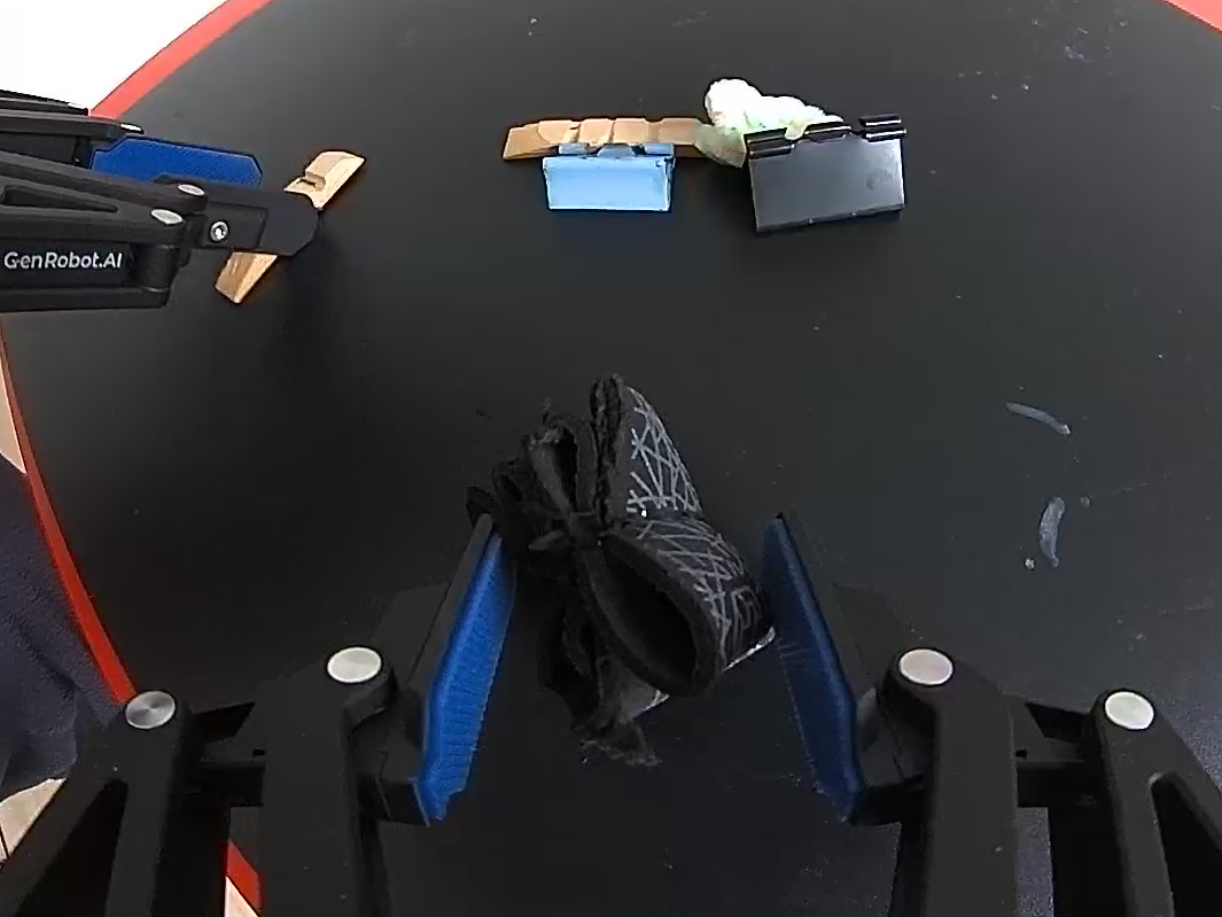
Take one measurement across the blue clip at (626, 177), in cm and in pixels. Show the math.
Real span ≈ 3.2 cm
Endpoints: (545, 177), (671, 177)
Apparent span = 671 − 545 = 126 px
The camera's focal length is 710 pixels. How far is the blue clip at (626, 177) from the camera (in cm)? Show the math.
Distance = focal length × real span ÷ apparent span = 710 × 3.2 ÷ 126 = 18.0 cm
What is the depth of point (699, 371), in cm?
15.1
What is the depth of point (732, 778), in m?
0.106
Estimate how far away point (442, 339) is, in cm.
16.4
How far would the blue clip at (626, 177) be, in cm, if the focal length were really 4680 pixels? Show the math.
Distance = focal length × real span ÷ apparent span = 4680 × 3.2 ÷ 126 = 118.9 cm
